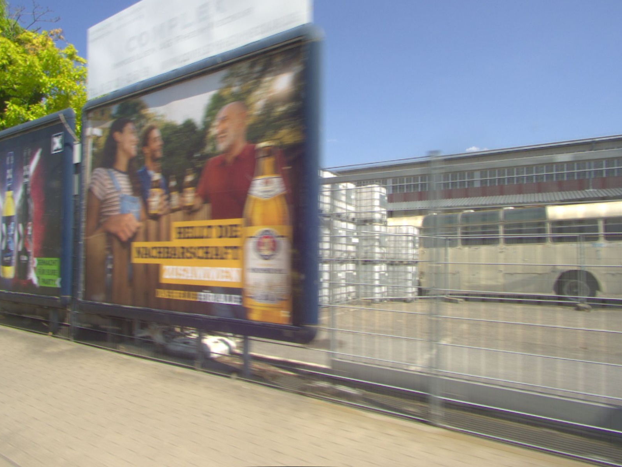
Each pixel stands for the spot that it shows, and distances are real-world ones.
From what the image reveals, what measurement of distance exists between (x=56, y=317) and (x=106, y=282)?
62.5 inches

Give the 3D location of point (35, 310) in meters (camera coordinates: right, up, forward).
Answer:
(-5.14, -1.38, 6.81)

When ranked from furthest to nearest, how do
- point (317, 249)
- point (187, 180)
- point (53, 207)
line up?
point (53, 207) → point (187, 180) → point (317, 249)

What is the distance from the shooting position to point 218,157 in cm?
404

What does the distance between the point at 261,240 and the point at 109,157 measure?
2765mm

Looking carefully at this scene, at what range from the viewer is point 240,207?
12.7 feet

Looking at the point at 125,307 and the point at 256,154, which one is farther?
the point at 125,307

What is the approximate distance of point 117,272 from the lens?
15.7 feet

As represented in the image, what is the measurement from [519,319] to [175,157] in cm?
800

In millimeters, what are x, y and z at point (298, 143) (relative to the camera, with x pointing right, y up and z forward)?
(-118, 795, 3530)

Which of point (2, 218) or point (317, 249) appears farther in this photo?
point (2, 218)

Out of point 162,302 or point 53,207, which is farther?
point 53,207

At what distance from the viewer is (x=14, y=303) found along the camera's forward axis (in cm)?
725

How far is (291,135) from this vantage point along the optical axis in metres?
3.64

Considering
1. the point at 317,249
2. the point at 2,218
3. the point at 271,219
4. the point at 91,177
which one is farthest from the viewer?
the point at 2,218

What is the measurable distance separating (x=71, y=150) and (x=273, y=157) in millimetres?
3533

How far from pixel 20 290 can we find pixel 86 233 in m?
2.00

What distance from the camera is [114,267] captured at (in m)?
4.83

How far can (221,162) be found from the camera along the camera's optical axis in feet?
13.1

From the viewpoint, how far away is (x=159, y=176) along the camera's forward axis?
4.49m

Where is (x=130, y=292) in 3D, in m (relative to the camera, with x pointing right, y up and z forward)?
(-2.26, -0.71, 4.65)

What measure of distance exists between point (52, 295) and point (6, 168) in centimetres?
271

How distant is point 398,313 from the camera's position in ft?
30.0
